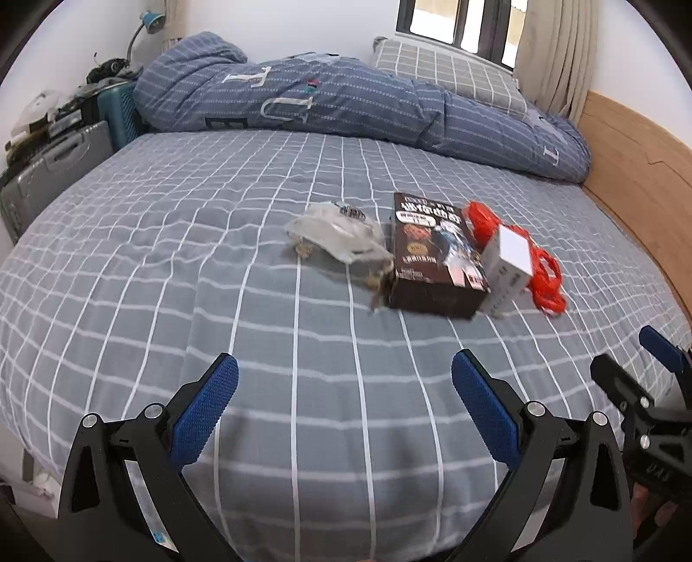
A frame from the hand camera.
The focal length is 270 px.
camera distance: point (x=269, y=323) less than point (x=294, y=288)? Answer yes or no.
Yes
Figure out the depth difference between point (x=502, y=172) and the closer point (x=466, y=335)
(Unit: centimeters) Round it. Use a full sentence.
The depth of point (x=502, y=172) minus the depth of point (x=466, y=335) comes out to 50 centimetres.
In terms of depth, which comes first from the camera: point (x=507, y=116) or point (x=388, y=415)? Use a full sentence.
In the comparison between point (x=507, y=116) and point (x=388, y=415), the closer to the camera is point (x=388, y=415).
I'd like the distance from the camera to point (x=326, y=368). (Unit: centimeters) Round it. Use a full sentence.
Point (x=326, y=368) lies at roughly 19 centimetres from the camera.
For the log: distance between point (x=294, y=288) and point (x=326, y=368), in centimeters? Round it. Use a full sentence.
The direct distance between point (x=294, y=288) and point (x=326, y=368) works out to 8 centimetres.
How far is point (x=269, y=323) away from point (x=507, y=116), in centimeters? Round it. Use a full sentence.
The distance from point (x=269, y=323) to point (x=507, y=116) is 99 centimetres.
